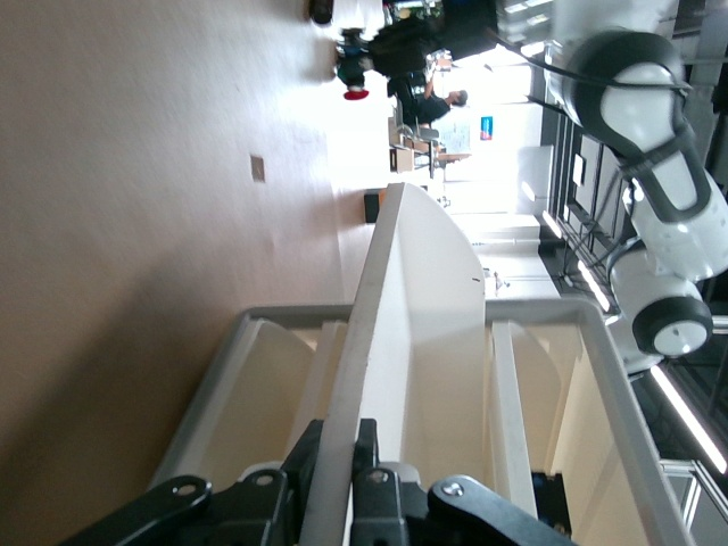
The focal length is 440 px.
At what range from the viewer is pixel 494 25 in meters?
0.564

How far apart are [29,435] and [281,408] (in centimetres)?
20.3

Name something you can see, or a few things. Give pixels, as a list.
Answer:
- wall (375, 341)

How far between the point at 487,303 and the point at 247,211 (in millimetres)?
225

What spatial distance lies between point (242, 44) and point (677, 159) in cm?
48.3

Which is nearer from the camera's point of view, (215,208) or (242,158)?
(215,208)

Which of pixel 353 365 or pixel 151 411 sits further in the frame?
pixel 151 411

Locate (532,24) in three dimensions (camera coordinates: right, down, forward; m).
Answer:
(0.196, -0.300, 0.517)

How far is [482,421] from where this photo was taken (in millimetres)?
336

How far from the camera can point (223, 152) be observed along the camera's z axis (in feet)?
1.169

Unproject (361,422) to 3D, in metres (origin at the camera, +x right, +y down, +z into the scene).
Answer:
(-0.002, 0.051, 0.154)

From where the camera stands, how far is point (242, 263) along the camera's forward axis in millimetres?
390

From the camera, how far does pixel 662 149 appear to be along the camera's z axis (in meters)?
0.489

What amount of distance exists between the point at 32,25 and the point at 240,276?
0.225 meters

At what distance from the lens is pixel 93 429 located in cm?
22.3

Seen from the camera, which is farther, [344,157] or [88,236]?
[344,157]

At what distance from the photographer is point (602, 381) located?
0.288 metres

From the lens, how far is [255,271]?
417 mm
